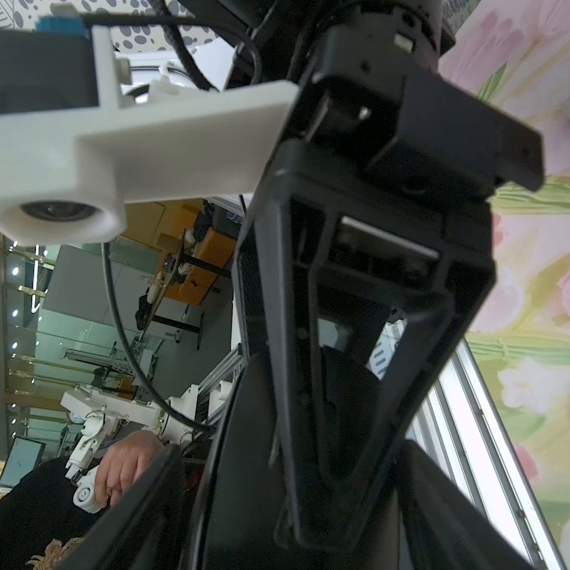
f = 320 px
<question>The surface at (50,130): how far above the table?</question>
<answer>About 351 mm</answer>
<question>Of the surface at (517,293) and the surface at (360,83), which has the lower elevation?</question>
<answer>The surface at (517,293)</answer>
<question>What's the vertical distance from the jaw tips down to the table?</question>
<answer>About 268 mm</answer>
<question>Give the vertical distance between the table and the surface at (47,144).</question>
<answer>About 351 mm</answer>
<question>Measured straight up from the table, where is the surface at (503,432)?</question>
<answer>About 0 mm</answer>
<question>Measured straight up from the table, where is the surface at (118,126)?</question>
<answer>About 338 mm</answer>
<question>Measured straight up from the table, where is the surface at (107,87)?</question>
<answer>About 344 mm</answer>
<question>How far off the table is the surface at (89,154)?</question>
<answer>About 342 mm</answer>
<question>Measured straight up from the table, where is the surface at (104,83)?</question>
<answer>About 345 mm</answer>
